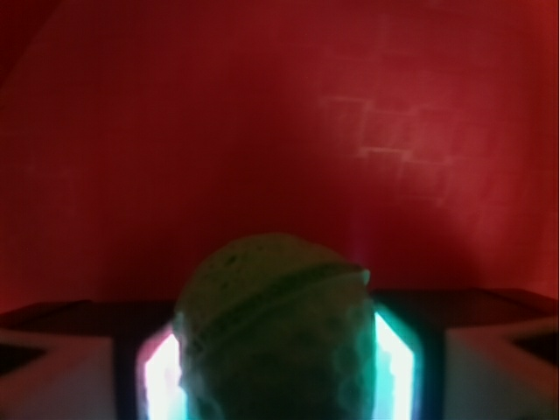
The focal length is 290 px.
1. How far back from the lens is pixel (522, 280)?
2.9 in.
2. Give the depth of pixel (206, 56) relative to the camera.
2.3 in.
3. What depth would a depth sensor at the camera report for pixel (382, 87)?
2.4 in.
4. Tell me the distance from the viewpoint to pixel (402, 105).
2.4 in.
5. Is pixel (208, 30) nearer than 0.9 in to the camera or not?
No.
6. Camera-to-pixel (167, 215) range?
2.7 in.
7. Guess how far pixel (521, 216) is from the lens.
2.7 in.
